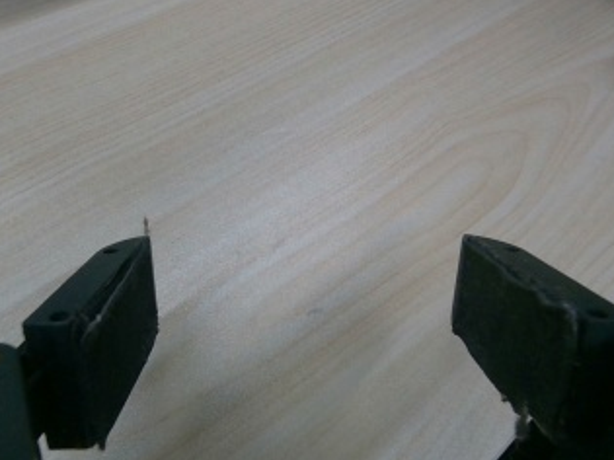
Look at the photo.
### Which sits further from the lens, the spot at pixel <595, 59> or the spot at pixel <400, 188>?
spot at pixel <595, 59>

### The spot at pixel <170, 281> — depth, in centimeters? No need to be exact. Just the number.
12

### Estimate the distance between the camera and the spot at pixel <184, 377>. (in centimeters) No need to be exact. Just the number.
11

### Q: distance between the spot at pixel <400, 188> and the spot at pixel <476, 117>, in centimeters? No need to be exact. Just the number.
5

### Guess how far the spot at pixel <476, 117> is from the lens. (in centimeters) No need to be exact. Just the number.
16

